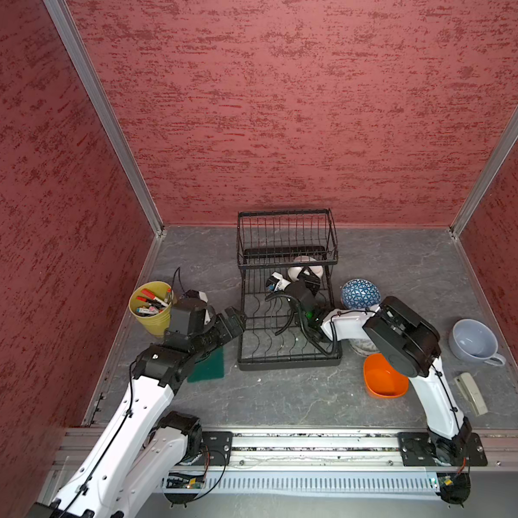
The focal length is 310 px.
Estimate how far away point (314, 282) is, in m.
0.890
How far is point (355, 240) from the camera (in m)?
1.208
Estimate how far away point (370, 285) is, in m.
0.961
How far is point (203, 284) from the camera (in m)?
1.068
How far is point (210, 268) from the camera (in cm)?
110.9
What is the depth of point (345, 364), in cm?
89.3
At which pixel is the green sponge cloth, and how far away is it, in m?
(208, 367), 0.873 m
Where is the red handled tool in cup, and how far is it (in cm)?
(154, 302), 90.3 cm
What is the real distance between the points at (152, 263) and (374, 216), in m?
0.862
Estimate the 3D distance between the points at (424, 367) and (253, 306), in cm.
57.6
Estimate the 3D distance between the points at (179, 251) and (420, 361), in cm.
91.7
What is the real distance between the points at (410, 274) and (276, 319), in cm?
50.5
